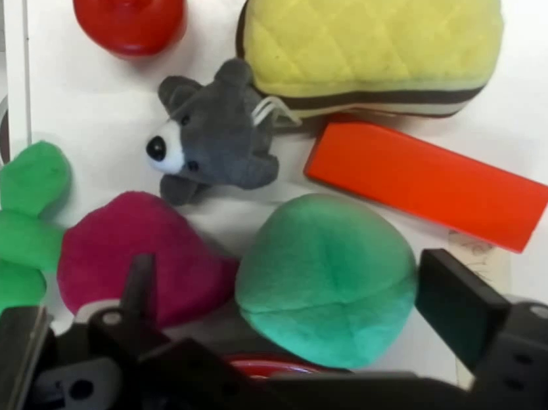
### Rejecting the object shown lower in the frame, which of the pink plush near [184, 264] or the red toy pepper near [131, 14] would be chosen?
The red toy pepper

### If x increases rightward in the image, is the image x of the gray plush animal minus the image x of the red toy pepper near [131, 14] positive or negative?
Positive

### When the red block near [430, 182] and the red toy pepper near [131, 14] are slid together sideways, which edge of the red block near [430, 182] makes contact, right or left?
Left

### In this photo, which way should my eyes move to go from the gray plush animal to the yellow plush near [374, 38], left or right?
Right

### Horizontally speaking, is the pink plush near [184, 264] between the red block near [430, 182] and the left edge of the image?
Yes

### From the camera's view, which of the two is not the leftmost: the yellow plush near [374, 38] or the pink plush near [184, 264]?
The yellow plush

